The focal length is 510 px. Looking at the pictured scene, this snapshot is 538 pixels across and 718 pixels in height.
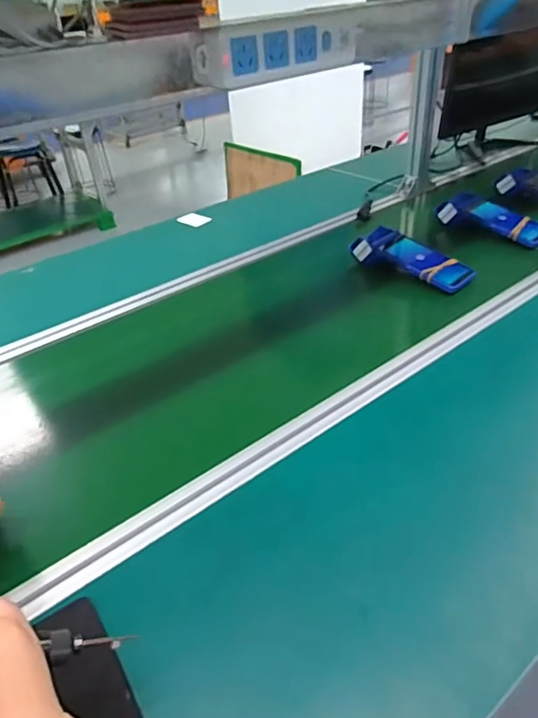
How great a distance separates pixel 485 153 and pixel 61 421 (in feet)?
4.39

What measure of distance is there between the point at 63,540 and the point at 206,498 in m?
0.17

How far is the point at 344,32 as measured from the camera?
595 millimetres

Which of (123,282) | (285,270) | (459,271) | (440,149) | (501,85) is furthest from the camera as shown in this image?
(501,85)

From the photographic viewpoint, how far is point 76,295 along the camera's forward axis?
107.8 centimetres

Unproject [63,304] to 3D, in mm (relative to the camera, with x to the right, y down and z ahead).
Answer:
(-430, -115, 1072)

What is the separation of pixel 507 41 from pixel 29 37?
210.3 centimetres

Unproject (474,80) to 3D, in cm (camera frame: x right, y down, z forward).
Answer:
(84.2, -114.3, 210.6)

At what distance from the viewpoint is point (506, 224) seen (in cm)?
100.5

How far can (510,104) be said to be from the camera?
209.7 cm

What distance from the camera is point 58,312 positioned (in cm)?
107.2

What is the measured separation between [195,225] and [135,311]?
39.6 cm

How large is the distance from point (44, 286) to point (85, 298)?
0.08m

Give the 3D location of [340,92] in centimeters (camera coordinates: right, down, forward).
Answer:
(33.3, -124.2, 239.3)

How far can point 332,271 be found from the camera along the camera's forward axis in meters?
0.98

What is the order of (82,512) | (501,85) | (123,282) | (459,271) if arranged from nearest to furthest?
1. (82,512)
2. (459,271)
3. (123,282)
4. (501,85)

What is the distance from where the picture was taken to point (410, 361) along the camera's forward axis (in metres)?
0.71

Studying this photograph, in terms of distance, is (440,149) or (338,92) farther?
(338,92)

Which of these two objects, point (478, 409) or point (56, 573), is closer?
point (56, 573)

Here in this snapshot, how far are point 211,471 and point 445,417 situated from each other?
0.34m

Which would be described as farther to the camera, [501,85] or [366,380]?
[501,85]

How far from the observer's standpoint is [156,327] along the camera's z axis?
33.74 inches

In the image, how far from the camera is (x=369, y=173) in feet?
4.91
